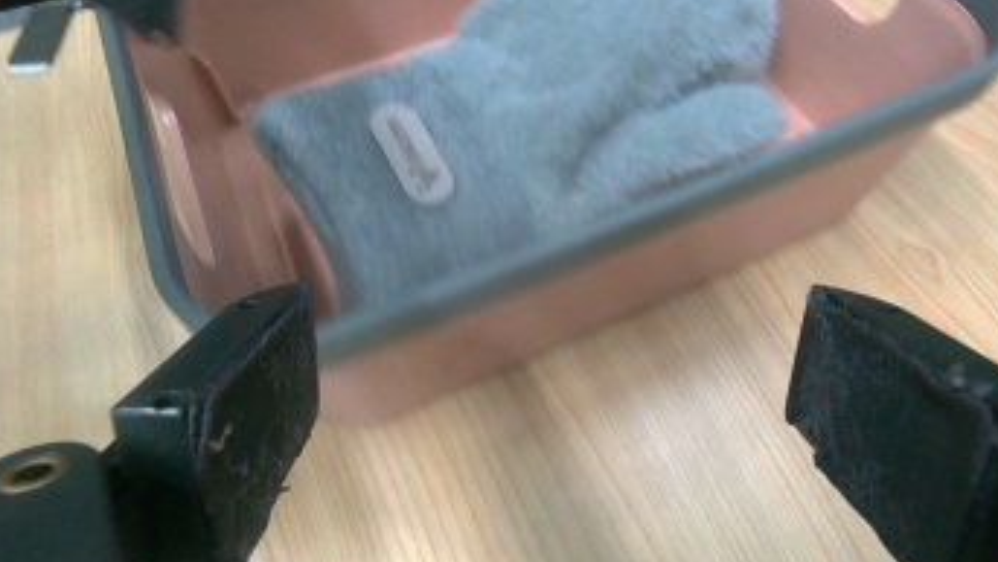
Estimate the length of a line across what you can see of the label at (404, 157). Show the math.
True size ≈ 1.5 cm
Endpoints: (390, 165), (431, 143)
Size in the image = √((431 − 390)² + (165 − 143)²) = 47 px
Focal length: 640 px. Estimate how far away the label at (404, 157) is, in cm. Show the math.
Distance from the camera = focal length × true size ÷ size in the image = 640 × 1.5 ÷ 47 = 20.4 cm
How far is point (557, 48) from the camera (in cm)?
21.7
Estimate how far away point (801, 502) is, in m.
0.211
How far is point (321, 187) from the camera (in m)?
0.194
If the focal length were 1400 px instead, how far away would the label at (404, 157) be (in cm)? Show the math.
Distance from the camera = focal length × true size ÷ size in the image = 1400 × 1.5 ÷ 47 = 44.7 cm
